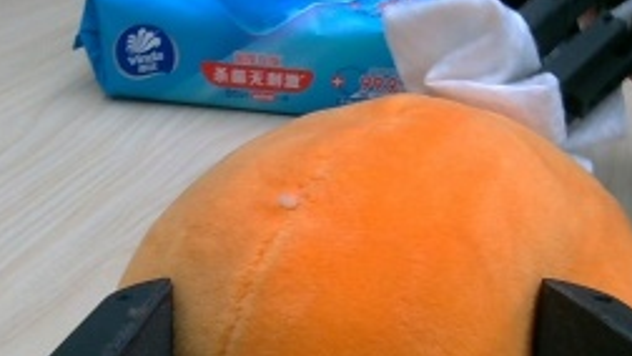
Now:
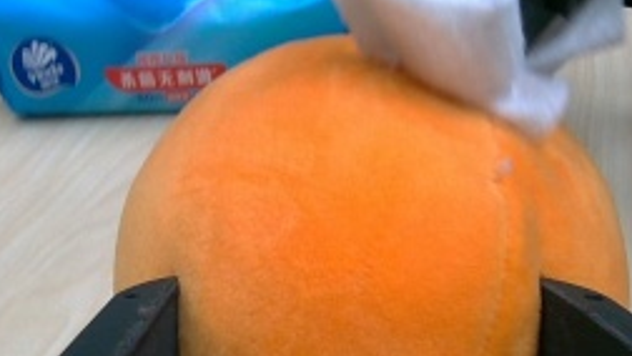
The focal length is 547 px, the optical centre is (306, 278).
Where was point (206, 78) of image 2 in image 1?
[293, 83]
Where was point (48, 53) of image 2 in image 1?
[153, 41]
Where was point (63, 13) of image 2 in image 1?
[175, 6]
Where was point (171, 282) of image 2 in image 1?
on the gripper
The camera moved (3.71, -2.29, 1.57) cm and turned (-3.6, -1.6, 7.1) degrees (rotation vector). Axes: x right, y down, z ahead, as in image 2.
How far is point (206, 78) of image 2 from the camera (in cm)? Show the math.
Same point in image 1: (293, 83)
Lens distortion: small
Corrected for the turn = (293, 83) rotated by (3.6, 1.6, -7.1) degrees = (281, 46)
Disparity in x = 281 − 206 = 75 px
Pixels from centre = 281 − 306 = -25 px
Depth = (focal length × move right − pixels from centre × move ahead) ÷ disparity = (547 × 3.71 − (-25) × 1.57) ÷ 75 = (2029.37 − (-39.25)) ÷ 75 = 2068.62 ÷ 75 = 27.6 cm
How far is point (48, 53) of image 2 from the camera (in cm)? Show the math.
Same point in image 1: (153, 41)
Lens distortion: small
Corrected for the turn = (153, 41) rotated by (3.6, 1.6, -7.1) degrees = (134, 22)
Disparity in x = 134 − 48 = 86 px
Pixels from centre = 134 − 306 = -172 px
Depth = (focal length × move right − pixels from centre × move ahead) ÷ disparity = (547 × 3.71 − (-172) × 1.57) ÷ 86 = (2029.37 − (-270.04)) ÷ 86 = 2299.41 ÷ 86 = 26.7 cm
